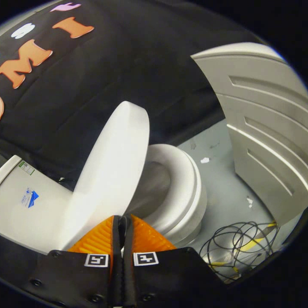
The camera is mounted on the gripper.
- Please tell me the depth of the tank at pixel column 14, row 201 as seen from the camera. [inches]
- roughly 10.8 inches
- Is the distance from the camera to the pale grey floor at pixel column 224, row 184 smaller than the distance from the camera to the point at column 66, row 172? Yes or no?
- yes
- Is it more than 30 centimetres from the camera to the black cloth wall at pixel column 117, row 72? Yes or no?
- yes
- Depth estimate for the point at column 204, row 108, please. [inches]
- roughly 42.2 inches
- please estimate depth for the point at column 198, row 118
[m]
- roughly 1.113 metres
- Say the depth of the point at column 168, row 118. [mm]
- roughly 1052 millimetres
